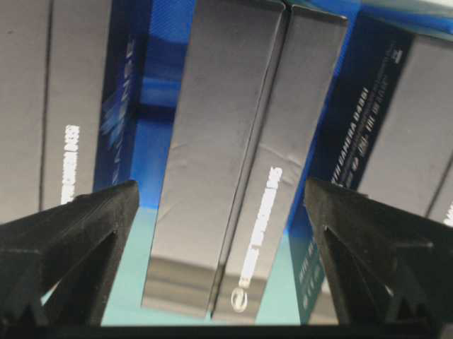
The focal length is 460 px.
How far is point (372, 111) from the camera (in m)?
0.190
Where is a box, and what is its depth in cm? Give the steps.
Location: (230, 60)
Edges: (170, 146), (245, 160)
Apparent size = √((245 − 170)² + (160 − 146)²) = 76 px
Physical size ≈ 3.0 cm
Depth = focal length × physical size / apparent size = 460 × 3.0 / 76 = 18.2 cm
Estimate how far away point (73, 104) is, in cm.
17.7
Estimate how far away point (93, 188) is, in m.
0.194
